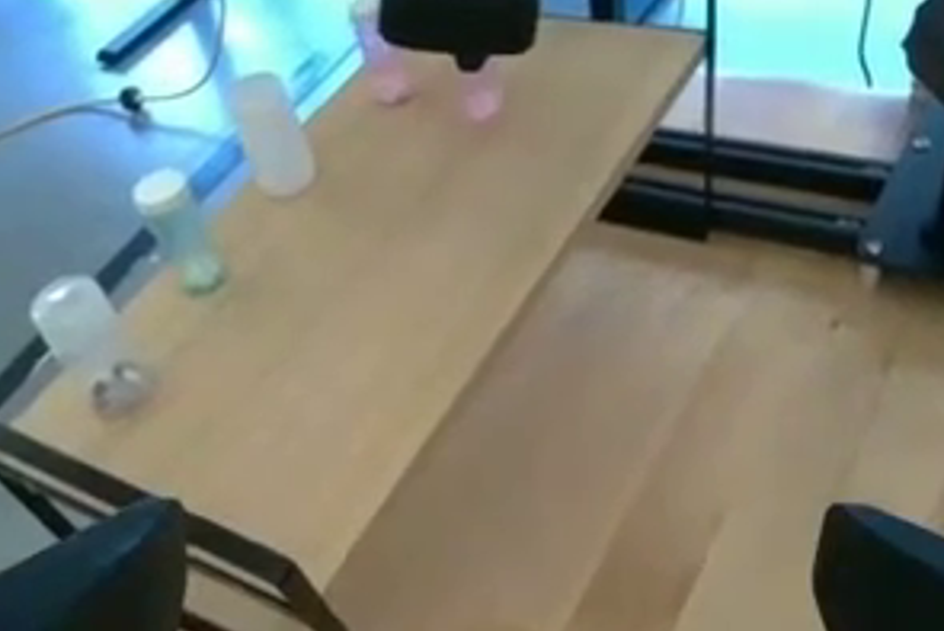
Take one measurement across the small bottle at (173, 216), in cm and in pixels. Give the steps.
Real size ≈ 6.6 cm
Edge pixels: (151, 173), (210, 290)
Size in pixels = √((210 − 151)² + (290 − 173)²) = 131 px
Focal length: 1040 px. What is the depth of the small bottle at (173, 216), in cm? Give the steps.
Distance = focal length × real size ÷ size in pixels = 1040 × 6.6 ÷ 131 = 52.4 cm
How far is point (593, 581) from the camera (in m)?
0.534
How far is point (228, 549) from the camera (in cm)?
37.3
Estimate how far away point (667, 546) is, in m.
0.539
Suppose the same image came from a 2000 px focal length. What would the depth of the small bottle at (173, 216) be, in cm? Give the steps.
Distance = focal length × real size ÷ size in pixels = 2000 × 6.6 ÷ 131 = 100.8 cm
